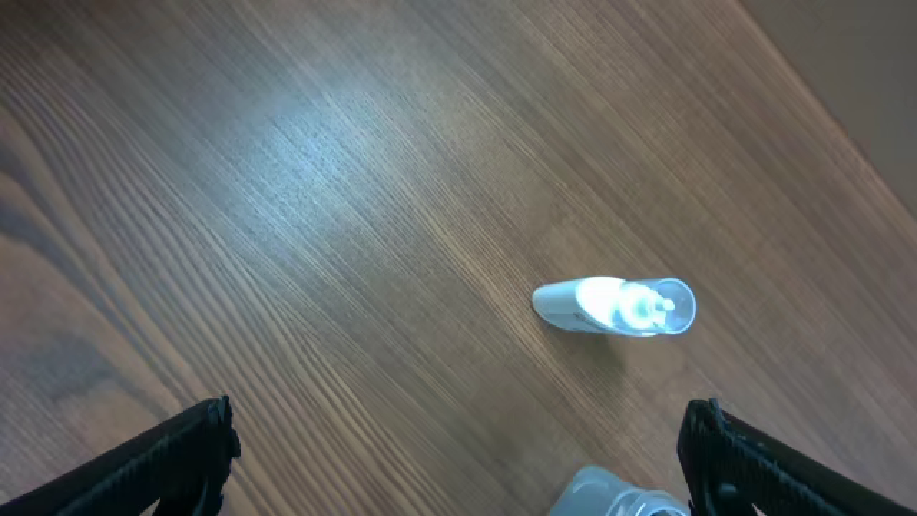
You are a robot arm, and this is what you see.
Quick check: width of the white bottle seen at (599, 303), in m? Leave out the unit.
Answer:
0.033
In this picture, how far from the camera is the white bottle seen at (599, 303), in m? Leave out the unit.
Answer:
0.283
